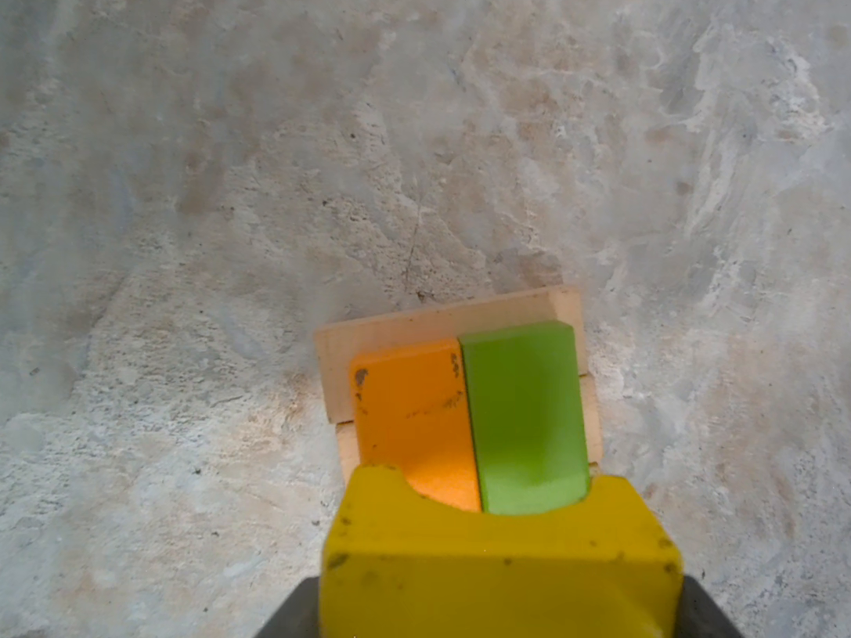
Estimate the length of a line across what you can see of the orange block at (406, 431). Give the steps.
Actual span ≈ 2.8 cm
Edges: (357, 438), (470, 424)
Apparent span = √((470 − 357)² + (438 − 424)²) = 114 px
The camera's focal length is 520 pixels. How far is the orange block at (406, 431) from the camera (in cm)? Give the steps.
Depth = focal length × actual span ÷ apparent span = 520 × 2.8 ÷ 114 = 12.8 cm
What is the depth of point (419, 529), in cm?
8.6
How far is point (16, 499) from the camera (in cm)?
14.5
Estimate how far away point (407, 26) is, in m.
0.153
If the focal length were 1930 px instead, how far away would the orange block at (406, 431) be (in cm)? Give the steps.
Depth = focal length × actual span ÷ apparent span = 1930 × 2.8 ÷ 114 = 47.4 cm
